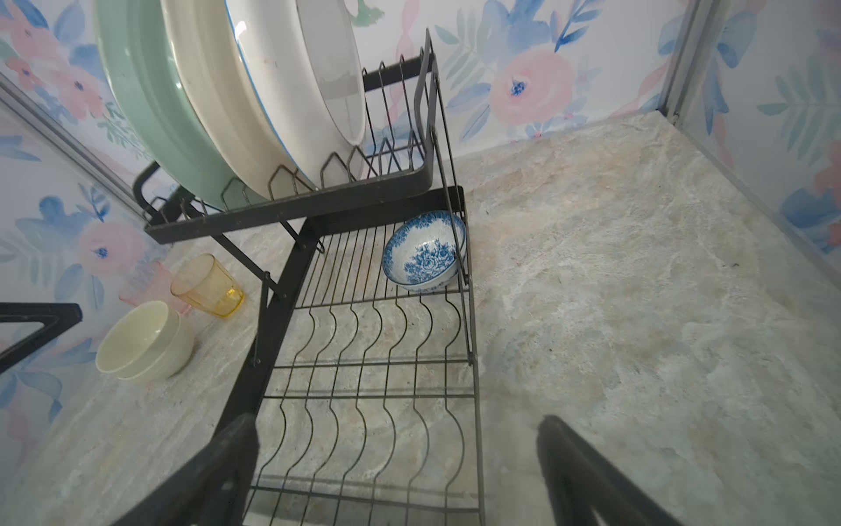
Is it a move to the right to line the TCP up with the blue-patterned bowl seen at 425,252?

Yep.

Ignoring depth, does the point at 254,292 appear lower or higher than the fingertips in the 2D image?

Higher.

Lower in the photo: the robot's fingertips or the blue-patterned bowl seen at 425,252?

The robot's fingertips.

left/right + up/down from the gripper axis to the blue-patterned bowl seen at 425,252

Right by 44 mm and down by 93 mm.

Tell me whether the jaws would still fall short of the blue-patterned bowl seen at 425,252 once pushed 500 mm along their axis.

Nope.

